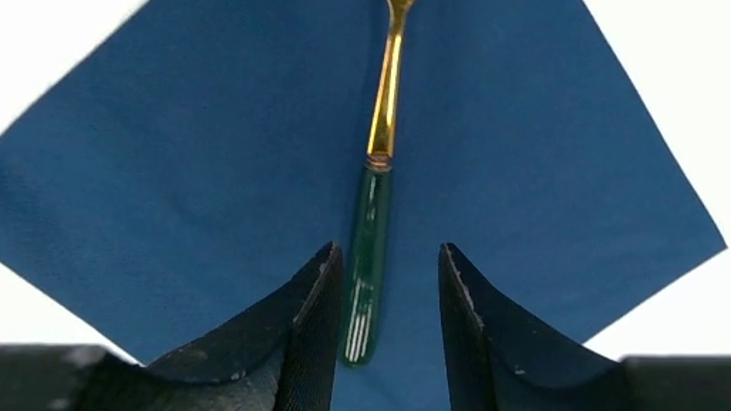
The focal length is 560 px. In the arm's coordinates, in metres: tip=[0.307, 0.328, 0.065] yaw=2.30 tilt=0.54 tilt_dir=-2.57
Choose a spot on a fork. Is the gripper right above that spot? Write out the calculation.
Fork: pixel (384, 135)
Going straight down, the gripper lands at: (376, 199)
Gap right in the picture ~ 0.002 m
Gap up in the picture ~ 0.022 m
Picture right, in the arm's axes = (cos(yaw), sin(yaw)) = (cos(2.30), sin(2.30)) = (-0.666, 0.746)
Picture up, in the arm's axes = (-sin(yaw), cos(yaw)) = (-0.746, -0.666)
Move = gap right * picture right + gap up * picture up = 0.002 * (-0.666, 0.746) + 0.022 * (-0.746, -0.666) = (-0.018, -0.013) m
Target = tip + move = (0.307, 0.328) + (-0.018, -0.013) = (0.289, 0.315) m
Distance to move = sqrt((-0.018)**2 + (-0.013)**2) = 0.022 m
Lined up (within 0.02 m)? 0.022 >= 0.02, so no
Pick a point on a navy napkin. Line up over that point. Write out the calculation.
Navy napkin: pixel (154, 178)
Going straight down, the gripper lands at: (376, 199)
Gap right in the picture ~ -0.074 m
Gap up in the picture ~ 0.009 m
Picture right, in the arm's axes = (cos(yaw), sin(yaw)) = (cos(2.30), sin(2.30)) = (-0.666, 0.746)
Picture up, in the arm's axes = (-sin(yaw), cos(yaw)) = (-0.746, -0.666)
Move = gap right * picture right + gap up * picture up = -0.074 * (-0.666, 0.746) + 0.009 * (-0.746, -0.666) = (0.043, -0.061) m
Target = tip + move = (0.307, 0.328) + (0.043, -0.061) = (0.350, 0.267) m
Distance to move = sqrt(0.043**2 + (-0.061)**2) = 0.075 m
Already lined up (within 0.02 m)? 0.075 >= 0.02, so no
